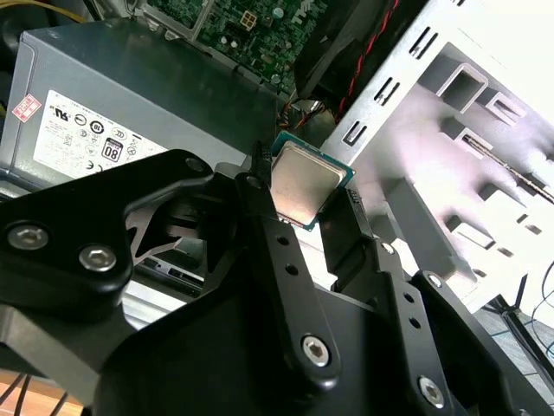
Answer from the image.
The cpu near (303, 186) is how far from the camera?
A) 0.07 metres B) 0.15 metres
B)
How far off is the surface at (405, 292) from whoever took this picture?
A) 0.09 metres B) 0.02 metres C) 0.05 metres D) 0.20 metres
A)
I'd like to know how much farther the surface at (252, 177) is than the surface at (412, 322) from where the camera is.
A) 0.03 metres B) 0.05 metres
A)
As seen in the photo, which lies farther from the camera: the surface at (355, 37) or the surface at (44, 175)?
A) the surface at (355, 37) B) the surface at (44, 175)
B)
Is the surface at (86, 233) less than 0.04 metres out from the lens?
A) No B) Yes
A)
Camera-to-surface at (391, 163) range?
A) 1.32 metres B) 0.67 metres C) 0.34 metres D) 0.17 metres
C)
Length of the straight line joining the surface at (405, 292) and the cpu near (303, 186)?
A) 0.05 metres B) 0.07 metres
B)
